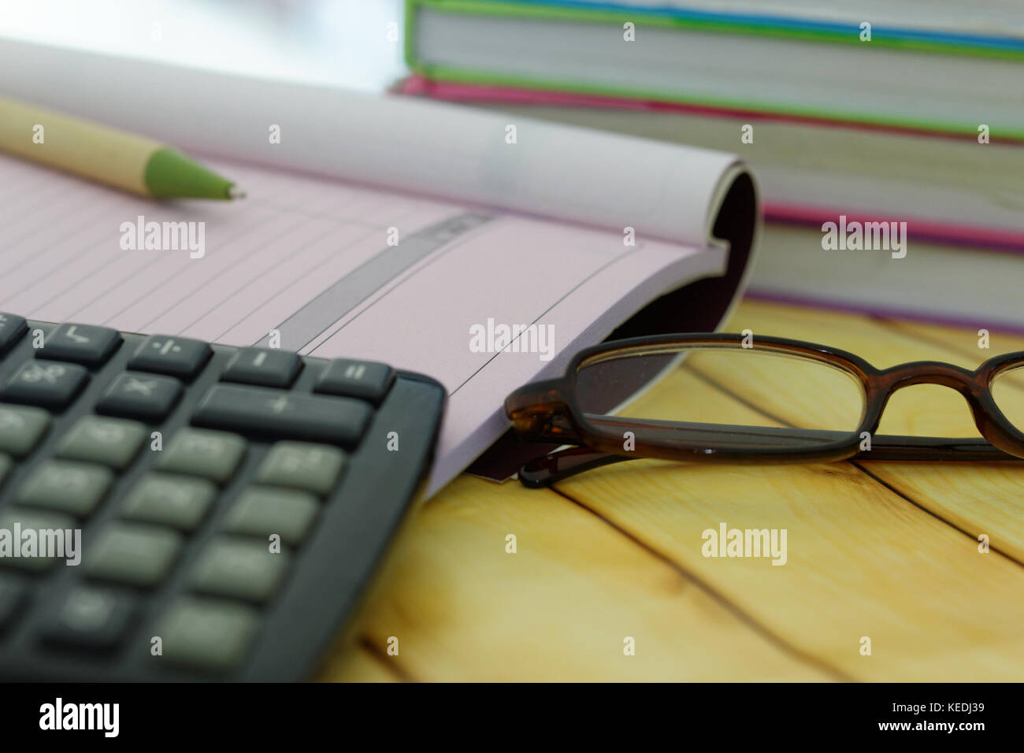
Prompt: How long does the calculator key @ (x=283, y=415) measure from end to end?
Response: 2.7 cm

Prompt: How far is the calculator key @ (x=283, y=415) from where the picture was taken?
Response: 23.1 cm

